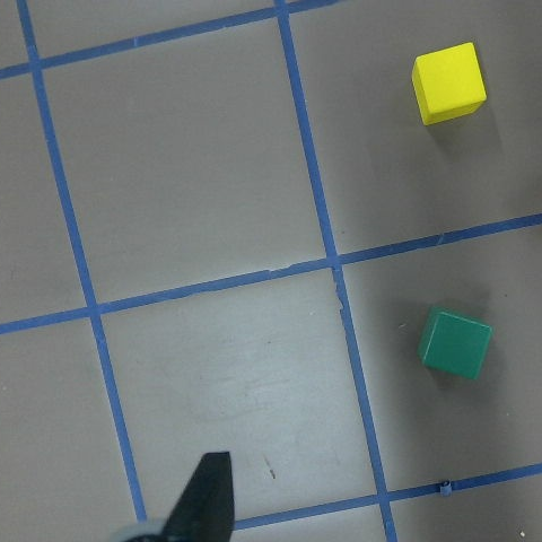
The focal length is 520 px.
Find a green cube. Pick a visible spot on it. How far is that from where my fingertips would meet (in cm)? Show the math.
Where the fingertips would meet: at (388, 460), depth ≈ 16.0 cm
Green cube: at (453, 343), depth ≈ 45.2 cm
Ahead = object depth - fingertip depth = 45.2 - 16.0 = 29.2 cm
Right of the fingertips ≈ 7.9 cm
Down from the fingertips ≈ 0.4 cm
Total distance = √(ahead² + right² + down²) = √(29.2² + 7.9² + 0.4²) = 30.3 cm
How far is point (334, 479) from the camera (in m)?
0.517
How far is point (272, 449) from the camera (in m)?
0.516
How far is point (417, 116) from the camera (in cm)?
49.0
